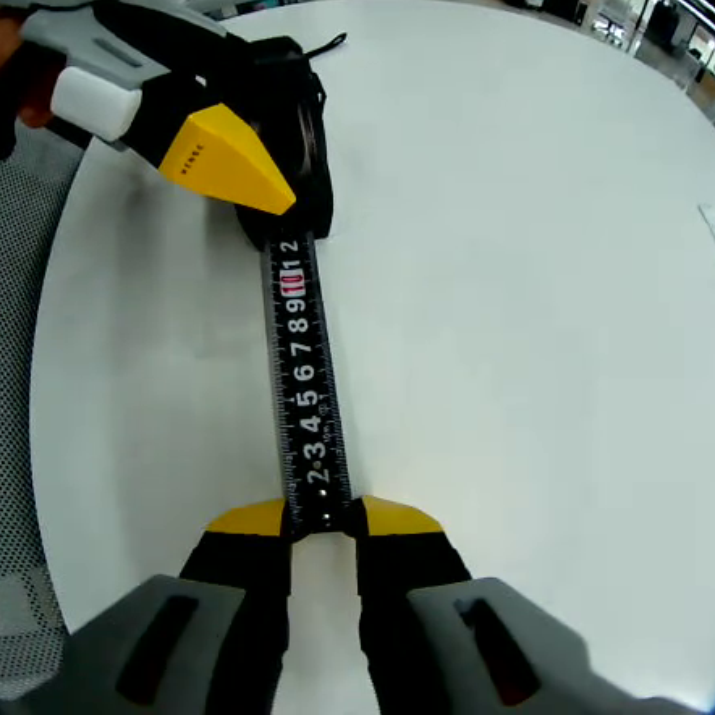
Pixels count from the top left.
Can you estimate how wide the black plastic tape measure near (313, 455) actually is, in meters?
Maybe 0.022 m.
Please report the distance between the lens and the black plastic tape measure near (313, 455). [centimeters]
Roughly 11.6 cm.
